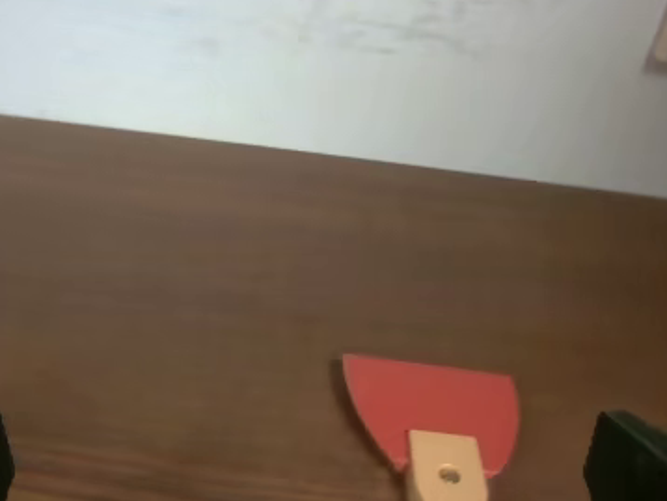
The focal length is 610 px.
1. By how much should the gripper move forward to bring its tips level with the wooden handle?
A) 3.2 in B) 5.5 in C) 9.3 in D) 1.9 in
B) 5.5 in
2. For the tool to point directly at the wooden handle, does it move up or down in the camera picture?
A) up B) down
B) down
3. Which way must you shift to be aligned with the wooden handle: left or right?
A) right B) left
A) right
